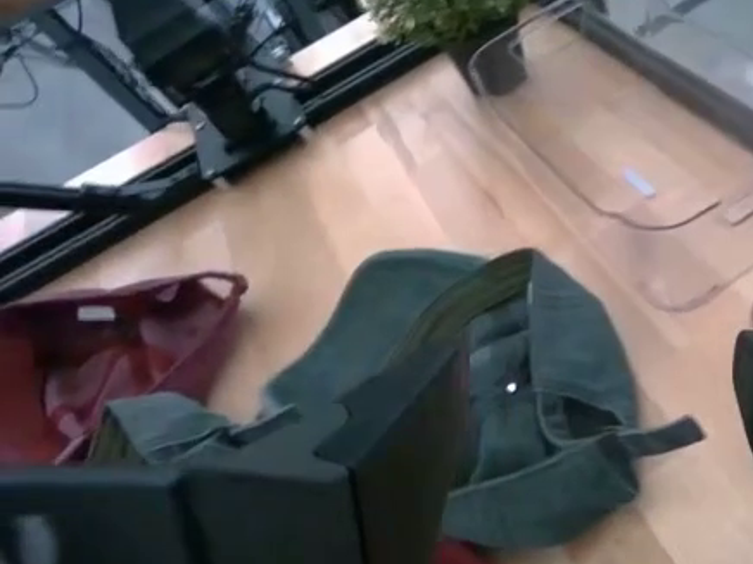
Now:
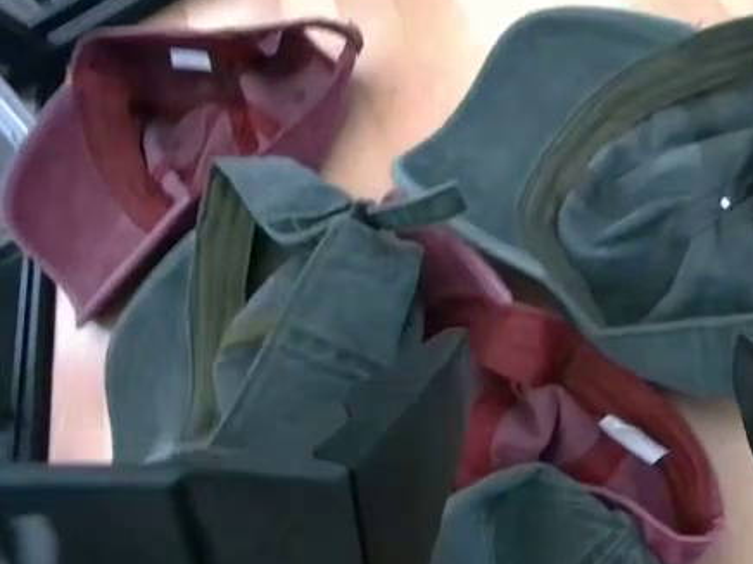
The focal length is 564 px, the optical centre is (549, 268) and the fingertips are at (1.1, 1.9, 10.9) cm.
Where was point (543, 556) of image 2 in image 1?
out of view
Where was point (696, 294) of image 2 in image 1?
[491, 463]
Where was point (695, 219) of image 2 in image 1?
[486, 404]
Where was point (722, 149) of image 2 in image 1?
[507, 347]
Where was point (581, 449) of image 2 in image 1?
out of view
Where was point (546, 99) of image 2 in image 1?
[387, 319]
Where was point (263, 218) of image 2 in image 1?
[145, 449]
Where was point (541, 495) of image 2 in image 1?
out of view
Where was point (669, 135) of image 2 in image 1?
[482, 335]
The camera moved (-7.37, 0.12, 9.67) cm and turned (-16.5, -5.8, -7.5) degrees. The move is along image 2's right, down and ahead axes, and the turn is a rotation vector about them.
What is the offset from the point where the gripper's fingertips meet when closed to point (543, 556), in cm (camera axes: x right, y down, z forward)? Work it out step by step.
In image 1: out of view, so can't triangulate
Depth ≈ 22.6 cm
Right of the camera = (x − centre x) × depth ÷ focal length = (543 − 549) × 22.6 ÷ 564 = -0.2 cm
Down from the camera = (y − centre y) × depth ÷ focal length = (556 − 268) × 22.6 ÷ 564 = 11.5 cm
From the fingertips = (right, down, depth) − fingertips = (-0.2, 11.5, 22.6) − (1.1, 1.9, 10.9) = (-1.3, 9.6, 11.7) cm
Is that point where the fingertips would close? no
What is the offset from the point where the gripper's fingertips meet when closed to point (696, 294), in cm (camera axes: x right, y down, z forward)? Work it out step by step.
In image 1: (491, 463)
Lens distortion: small
With the camera's turn undone = (491, 463) rotated by (16.5, 5.8, 7.5) degrees = (537, 288)
Shift in x = 537 − 696 = -159 px
Pixels from centre = 537 − 549 = -12 px
Depth = (focal length × move right − pixels from centre × move ahead) ÷ shift = (564 × (-7.37) − (-12) × 9.67) ÷ (-159) = (-4156.68 − (-116.04)) ÷ (-159) = -4040.64 ÷ (-159) = 25.4 cm
Right of the camera = (x − centre x) × depth ÷ focal length = (696 − 549) × 25.4 ÷ 564 = 6.6 cm
Down from the camera = (y − centre y) × depth ÷ focal length = (294 − 268) × 25.4 ÷ 564 = 1.2 cm
From the fingertips = (right, down, depth) − fingertips = (6.6, 1.2, 25.4) − (1.1, 1.9, 10.9) = (5.5, -0.7, 14.5) cm
Is that point where the fingertips would close? no
